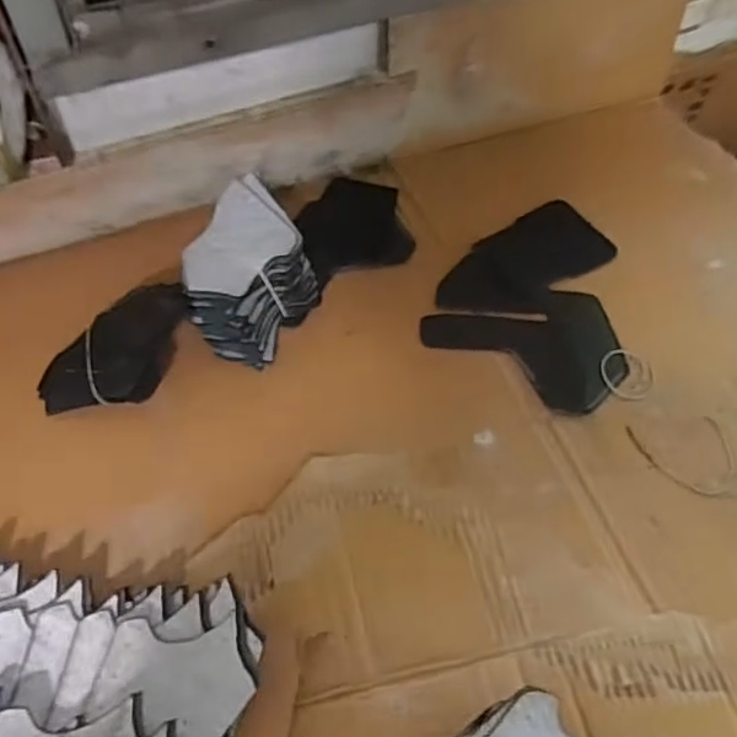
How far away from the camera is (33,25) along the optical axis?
0.56 m

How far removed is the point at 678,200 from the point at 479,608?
0.47 meters

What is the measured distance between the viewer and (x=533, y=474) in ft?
2.02

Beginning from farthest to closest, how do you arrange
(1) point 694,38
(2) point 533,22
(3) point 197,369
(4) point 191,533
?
1. (1) point 694,38
2. (2) point 533,22
3. (3) point 197,369
4. (4) point 191,533

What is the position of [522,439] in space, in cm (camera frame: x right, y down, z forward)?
(13.3, 6.1, 62.9)

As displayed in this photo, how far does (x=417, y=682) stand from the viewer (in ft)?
1.73

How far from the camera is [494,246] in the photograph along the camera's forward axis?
29.43 inches

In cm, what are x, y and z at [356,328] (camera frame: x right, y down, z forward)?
(-1.1, -3.8, 69.6)

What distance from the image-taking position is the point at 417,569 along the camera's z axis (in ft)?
1.86

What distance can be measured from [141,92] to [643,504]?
58.7cm

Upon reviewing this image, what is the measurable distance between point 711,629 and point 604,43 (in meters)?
0.61

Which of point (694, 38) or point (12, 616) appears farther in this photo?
point (694, 38)

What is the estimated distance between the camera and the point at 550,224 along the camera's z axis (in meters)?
0.76

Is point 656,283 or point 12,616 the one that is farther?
point 656,283

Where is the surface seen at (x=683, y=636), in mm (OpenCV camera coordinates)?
(236, 201, 546)

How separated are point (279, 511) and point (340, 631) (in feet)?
0.35

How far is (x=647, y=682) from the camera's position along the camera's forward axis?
1.732 ft

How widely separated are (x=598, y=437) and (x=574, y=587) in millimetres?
133

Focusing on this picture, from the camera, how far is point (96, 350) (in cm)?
64.5

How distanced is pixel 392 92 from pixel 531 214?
7.91 inches

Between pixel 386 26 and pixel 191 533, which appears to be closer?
pixel 191 533

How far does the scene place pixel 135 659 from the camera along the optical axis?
1.673 feet

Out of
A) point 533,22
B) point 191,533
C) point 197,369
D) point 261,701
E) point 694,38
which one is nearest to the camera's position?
point 261,701
